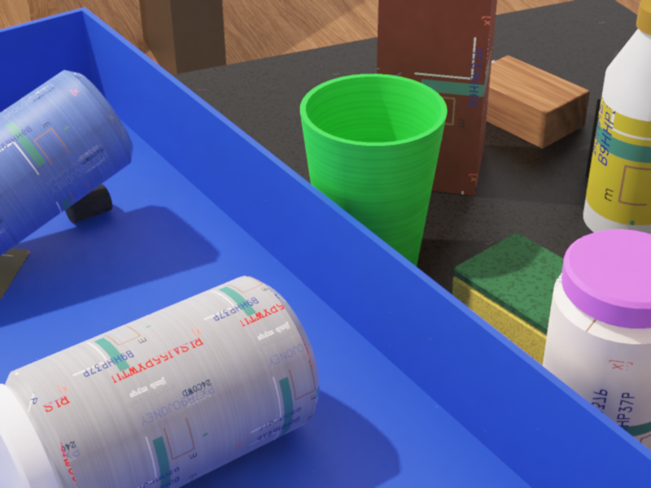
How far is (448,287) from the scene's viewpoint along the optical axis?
67.9 centimetres

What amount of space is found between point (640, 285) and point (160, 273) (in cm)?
30.8

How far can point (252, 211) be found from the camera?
0.70 m

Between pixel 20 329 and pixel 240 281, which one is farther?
pixel 20 329

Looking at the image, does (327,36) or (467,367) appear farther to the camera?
(327,36)

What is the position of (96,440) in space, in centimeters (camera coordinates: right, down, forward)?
(-9.9, 8.5, 48.0)

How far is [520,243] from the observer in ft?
2.16

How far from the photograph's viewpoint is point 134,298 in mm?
666

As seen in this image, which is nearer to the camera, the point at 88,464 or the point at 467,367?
the point at 88,464

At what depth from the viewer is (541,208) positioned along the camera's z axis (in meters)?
0.75

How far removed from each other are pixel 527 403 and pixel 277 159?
22.1 cm

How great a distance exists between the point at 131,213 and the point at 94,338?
228 mm

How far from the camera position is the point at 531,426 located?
527 millimetres

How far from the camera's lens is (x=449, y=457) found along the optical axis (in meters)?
0.56

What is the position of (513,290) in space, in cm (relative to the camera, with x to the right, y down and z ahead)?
(10.5, 2.6, 62.2)

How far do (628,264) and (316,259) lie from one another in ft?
0.67

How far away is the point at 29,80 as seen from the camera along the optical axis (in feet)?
2.73
